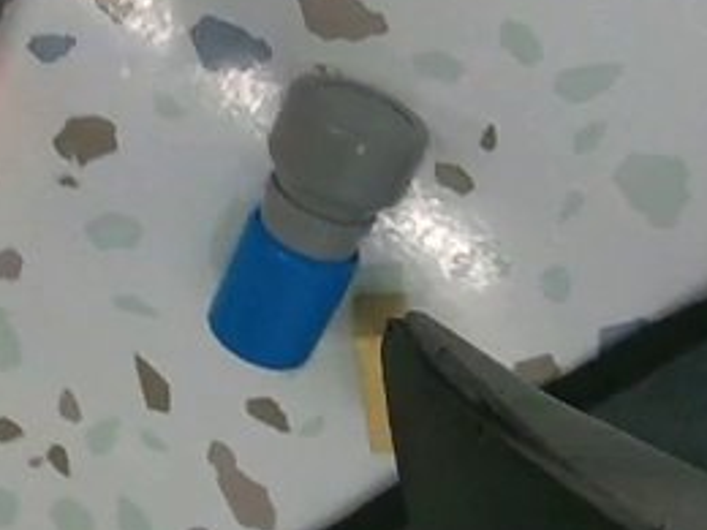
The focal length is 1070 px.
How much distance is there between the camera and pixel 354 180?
0.227 m

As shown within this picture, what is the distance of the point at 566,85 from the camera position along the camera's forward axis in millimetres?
248

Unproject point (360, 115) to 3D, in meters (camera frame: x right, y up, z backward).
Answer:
(0.001, 0.032, -0.228)

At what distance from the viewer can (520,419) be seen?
0.103 meters

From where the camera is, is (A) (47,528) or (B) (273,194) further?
(A) (47,528)

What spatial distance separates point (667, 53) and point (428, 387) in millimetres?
146

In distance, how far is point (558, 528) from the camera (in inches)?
3.41

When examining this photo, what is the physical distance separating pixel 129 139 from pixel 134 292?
0.041 meters

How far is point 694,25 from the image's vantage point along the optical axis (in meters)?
0.242

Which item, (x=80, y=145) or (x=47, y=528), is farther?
(x=47, y=528)

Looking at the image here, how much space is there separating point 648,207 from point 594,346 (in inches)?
1.48

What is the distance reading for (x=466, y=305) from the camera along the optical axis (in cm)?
27.1

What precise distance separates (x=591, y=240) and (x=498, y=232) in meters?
0.021

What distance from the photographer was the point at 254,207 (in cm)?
26.1

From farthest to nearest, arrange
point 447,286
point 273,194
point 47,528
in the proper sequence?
point 47,528, point 447,286, point 273,194

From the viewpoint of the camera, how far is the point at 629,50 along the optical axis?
24.5cm

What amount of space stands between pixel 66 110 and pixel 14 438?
3.87 inches

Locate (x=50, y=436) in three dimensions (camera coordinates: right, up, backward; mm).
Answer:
(-84, -47, -290)

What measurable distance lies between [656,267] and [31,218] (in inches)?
5.97

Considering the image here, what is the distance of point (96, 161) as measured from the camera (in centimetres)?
25.6

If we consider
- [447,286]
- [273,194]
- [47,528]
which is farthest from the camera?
[47,528]

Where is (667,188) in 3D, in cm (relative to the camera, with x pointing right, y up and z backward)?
(7.1, 1.8, -25.8)
